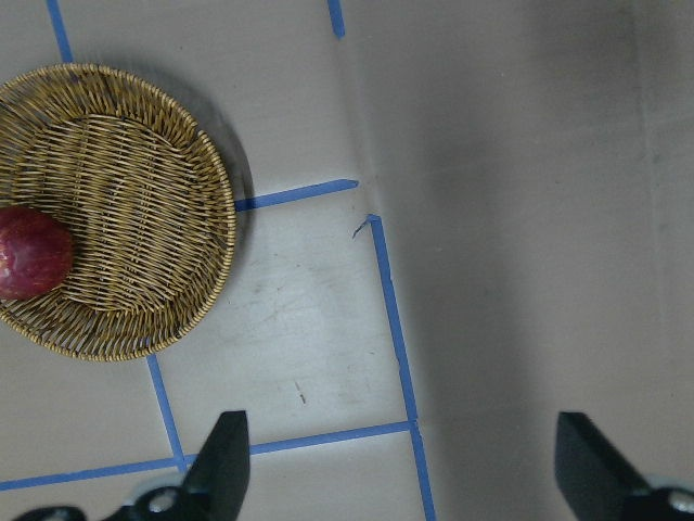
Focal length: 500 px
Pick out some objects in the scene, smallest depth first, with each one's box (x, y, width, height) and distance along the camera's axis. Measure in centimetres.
red apple: [0, 206, 73, 94]; 40.1 cm
wicker basket: [0, 64, 235, 297]; 44.6 cm

